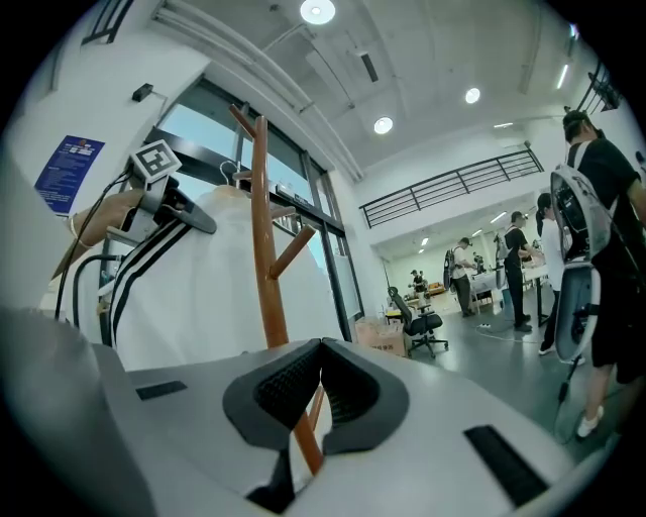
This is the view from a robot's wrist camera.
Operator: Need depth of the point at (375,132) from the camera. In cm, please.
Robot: I'd say 350.6cm.
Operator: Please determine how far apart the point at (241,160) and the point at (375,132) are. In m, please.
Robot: approx 4.064m
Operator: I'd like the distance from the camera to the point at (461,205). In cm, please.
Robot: Depth: 326.0cm.
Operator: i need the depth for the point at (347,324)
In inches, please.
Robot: The depth is 95.7in.
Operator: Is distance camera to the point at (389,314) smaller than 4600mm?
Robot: Yes.
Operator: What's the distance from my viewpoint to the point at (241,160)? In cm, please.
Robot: About 145.2cm.
